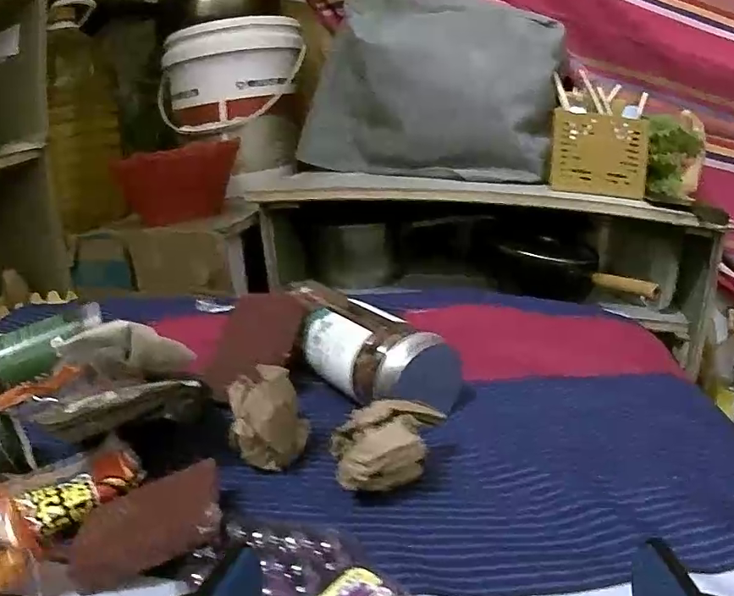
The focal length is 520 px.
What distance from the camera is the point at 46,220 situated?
0.770 metres

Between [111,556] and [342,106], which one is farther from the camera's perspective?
[342,106]

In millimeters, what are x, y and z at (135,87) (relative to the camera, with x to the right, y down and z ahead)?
(-524, -488, 1027)

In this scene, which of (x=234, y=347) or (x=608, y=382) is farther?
(x=234, y=347)

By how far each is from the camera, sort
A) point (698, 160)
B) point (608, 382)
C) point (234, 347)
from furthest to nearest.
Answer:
point (698, 160) → point (234, 347) → point (608, 382)

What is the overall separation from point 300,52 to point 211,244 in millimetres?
515

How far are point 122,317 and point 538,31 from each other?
0.714 m

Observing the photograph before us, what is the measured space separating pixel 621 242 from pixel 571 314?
0.502 meters

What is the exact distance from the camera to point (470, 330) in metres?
0.394

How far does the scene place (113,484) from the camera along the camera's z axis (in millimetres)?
244

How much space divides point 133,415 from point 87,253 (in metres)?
0.684

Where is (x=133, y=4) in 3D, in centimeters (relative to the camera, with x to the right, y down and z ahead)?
(-54.8, -69.1, 97.3)

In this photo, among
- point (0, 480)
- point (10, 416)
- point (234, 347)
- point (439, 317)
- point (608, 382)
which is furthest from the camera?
point (439, 317)

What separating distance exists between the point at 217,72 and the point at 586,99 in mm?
667

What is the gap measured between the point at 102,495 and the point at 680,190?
96.4cm

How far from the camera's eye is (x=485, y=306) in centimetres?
43.0

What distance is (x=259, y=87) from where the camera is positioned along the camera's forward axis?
96.0 cm

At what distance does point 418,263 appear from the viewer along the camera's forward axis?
3.308 feet

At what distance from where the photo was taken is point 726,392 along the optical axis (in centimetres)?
89.0

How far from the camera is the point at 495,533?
213 millimetres

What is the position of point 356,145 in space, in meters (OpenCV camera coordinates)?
(-0.025, -0.291, 0.966)

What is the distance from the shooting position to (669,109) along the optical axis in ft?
3.170

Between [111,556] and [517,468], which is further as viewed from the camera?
[517,468]
